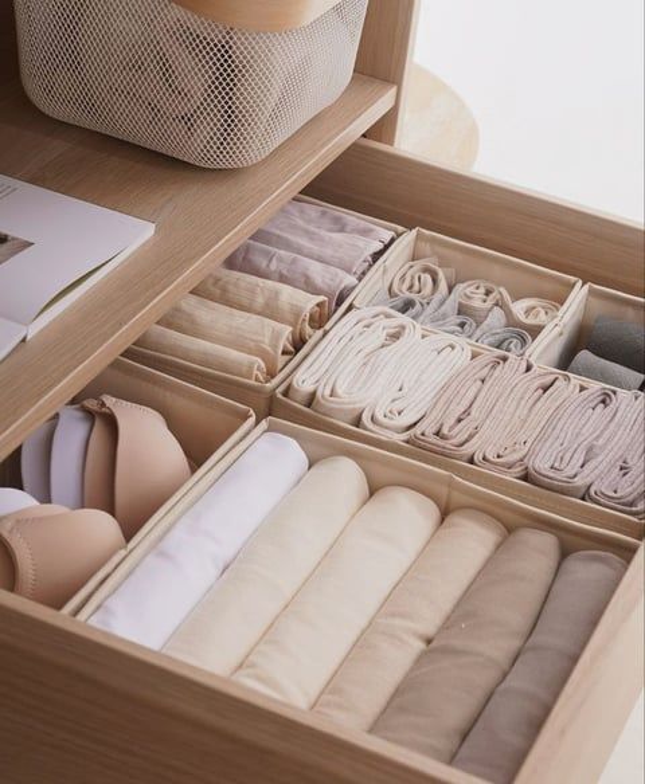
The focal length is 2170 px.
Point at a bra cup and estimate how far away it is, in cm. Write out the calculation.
Pixel: (144, 463)
Opposite edges: (137, 530), (141, 406)
Size in pixels = sqrt((141 - 137)^2 + (530 - 406)^2) = 124 px
Actual size ≈ 12.6 cm
Depth = focal length * actual size / size in pixels = 2170 * 12.6 / 124 = 220.5 cm
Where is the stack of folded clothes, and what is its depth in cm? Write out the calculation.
Pixel: (270, 293)
Opposite edges: (133, 355), (370, 223)
Size in pixels = sqrt((370 - 133)^2 + (355 - 223)^2) = 271 px
Actual size ≈ 30.6 cm
Depth = focal length * actual size / size in pixels = 2170 * 30.6 / 271 = 245.0 cm
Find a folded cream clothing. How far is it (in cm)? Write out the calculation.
Pixel: (472, 649)
Opposite edges: (407, 745), (547, 533)
Size in pixels = sqrt((547 - 407)^2 + (745 - 533)^2) = 254 px
Actual size ≈ 24.2 cm
Depth = focal length * actual size / size in pixels = 2170 * 24.2 / 254 = 206.7 cm
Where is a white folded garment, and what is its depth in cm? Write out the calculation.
Pixel: (202, 543)
Opposite edges: (118, 634), (296, 443)
Size in pixels = sqrt((296 - 118)^2 + (634 - 443)^2) = 261 px
Actual size ≈ 25.3 cm
Depth = focal length * actual size / size in pixels = 2170 * 25.3 / 261 = 210.3 cm
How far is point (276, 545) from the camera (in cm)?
214.5
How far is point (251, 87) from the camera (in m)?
2.210
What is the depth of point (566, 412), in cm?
233.4
